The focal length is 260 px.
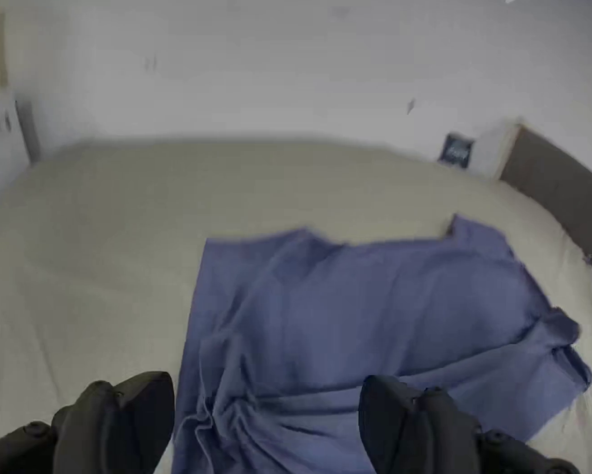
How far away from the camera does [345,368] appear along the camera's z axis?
23.1cm

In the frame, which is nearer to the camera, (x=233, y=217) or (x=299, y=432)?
(x=299, y=432)

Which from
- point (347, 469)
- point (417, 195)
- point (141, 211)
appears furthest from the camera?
point (417, 195)

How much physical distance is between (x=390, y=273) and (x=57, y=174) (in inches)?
34.18

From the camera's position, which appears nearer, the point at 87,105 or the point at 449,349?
the point at 449,349

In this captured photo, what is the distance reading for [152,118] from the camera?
80.3 centimetres

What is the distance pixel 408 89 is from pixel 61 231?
1.148 meters

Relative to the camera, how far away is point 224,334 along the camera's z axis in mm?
239

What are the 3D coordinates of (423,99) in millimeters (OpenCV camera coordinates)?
(519, -564, 874)

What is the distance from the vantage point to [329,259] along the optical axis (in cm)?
34.8

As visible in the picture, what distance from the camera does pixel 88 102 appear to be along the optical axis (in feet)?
2.282

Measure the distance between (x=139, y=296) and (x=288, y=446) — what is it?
0.229m

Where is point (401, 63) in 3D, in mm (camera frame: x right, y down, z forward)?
(406, -658, 787)

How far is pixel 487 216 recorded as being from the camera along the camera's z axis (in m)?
0.599

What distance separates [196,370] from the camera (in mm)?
204

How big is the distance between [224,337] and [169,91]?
902 millimetres

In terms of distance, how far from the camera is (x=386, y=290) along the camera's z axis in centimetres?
32.4

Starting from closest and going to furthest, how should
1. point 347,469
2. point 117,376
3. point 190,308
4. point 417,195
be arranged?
point 347,469 → point 117,376 → point 190,308 → point 417,195

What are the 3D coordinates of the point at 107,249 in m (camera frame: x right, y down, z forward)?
(-0.274, 0.011, 0.307)

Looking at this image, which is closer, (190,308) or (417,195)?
(190,308)

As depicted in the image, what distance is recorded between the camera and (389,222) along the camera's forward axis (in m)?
0.467

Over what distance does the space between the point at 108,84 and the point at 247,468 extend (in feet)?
3.769

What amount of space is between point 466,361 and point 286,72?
930 millimetres
